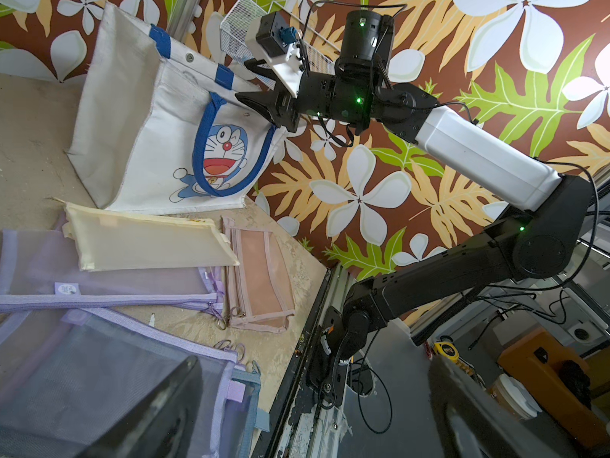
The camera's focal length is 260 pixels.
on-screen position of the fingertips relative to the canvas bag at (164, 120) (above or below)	below
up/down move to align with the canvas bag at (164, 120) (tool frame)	up by 5 cm
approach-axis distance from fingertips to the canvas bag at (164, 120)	32 cm
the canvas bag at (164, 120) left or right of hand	left
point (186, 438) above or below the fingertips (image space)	below
